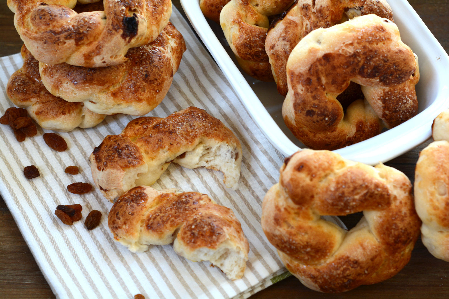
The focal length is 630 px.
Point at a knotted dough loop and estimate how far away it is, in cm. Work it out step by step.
Pixel: (326, 238)
Edge pixels: (264, 199), (413, 242)
Size in the image = √((413 − 264)² + (242 − 199)²) = 155 px
True size ≈ 10.5 cm
Depth = focal length × true size / size in the image = 630 × 10.5 / 155 = 42.7 cm
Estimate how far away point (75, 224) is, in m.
0.49
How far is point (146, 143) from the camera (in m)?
0.49
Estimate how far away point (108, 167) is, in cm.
48.1
